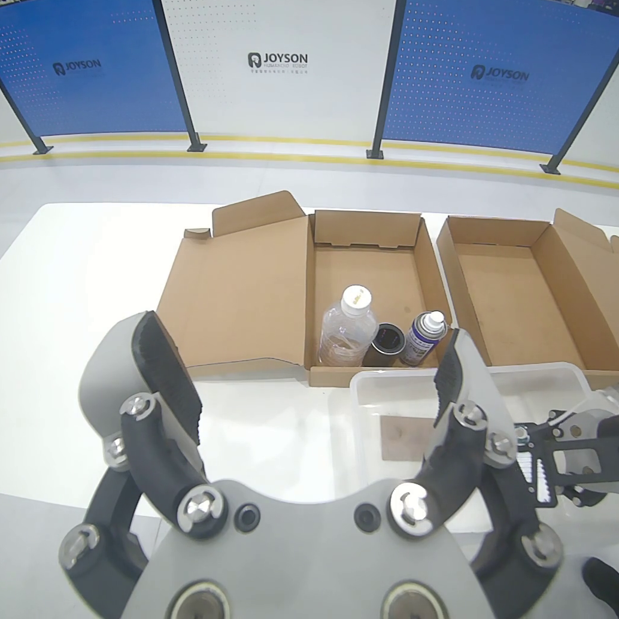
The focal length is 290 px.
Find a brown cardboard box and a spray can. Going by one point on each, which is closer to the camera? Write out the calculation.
Brown cardboard box: pixel (248, 295), depth ≈ 47.4 cm
Spray can: pixel (428, 328), depth ≈ 37.0 cm
Compare the depths: 37.0 < 47.4
Closer to the camera: spray can
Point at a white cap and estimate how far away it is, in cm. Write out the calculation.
Position in the image: (357, 299)
Edge pixels: (352, 316), (359, 285)
Span in the image = √((359 - 352)² + (316 - 285)²) = 32 px
Physical span ≈ 3.3 cm
Depth = focal length × physical span / span in the image = 290 × 3.3 / 32 = 29.9 cm
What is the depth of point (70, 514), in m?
0.341
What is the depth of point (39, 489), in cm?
35.5
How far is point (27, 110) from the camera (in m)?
2.156
